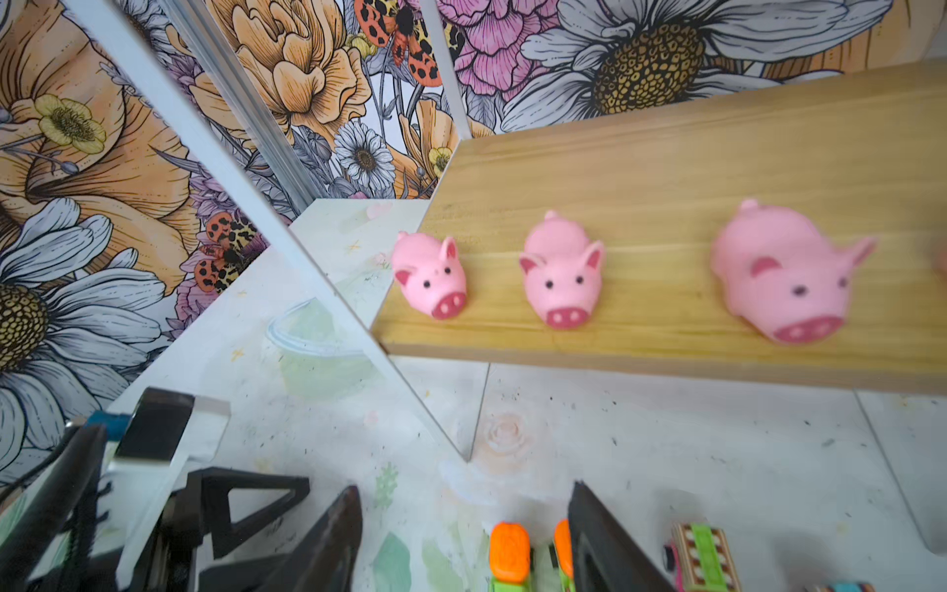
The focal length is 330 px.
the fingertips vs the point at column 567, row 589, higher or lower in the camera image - Higher.
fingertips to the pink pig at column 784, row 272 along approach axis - 3.4 centimeters.
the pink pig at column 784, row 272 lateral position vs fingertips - Right by 10.0 centimeters.
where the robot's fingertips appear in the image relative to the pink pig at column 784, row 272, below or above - Below.
